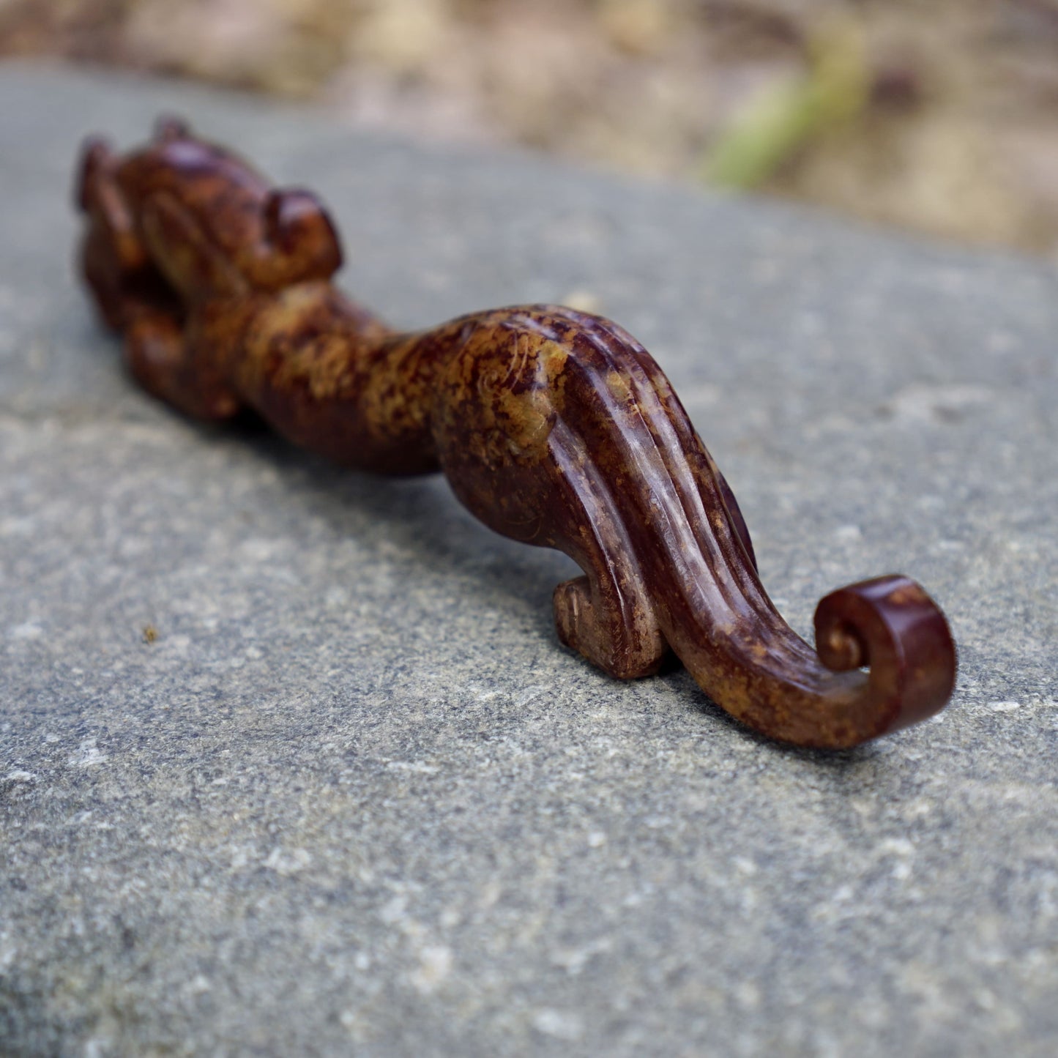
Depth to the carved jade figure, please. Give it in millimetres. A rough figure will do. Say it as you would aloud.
One hundred sixty-nine millimetres

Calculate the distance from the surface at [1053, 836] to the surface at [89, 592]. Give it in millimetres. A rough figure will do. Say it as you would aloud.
Ninety-nine millimetres

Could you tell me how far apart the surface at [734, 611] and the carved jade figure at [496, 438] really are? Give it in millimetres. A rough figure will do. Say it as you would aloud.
Twenty-seven millimetres

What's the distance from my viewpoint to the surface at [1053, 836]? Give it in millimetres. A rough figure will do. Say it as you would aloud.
One hundred forty-eight millimetres

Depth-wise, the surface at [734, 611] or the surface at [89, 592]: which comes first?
The surface at [734, 611]

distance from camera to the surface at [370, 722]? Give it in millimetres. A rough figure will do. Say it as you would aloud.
One hundred sixty-six millimetres

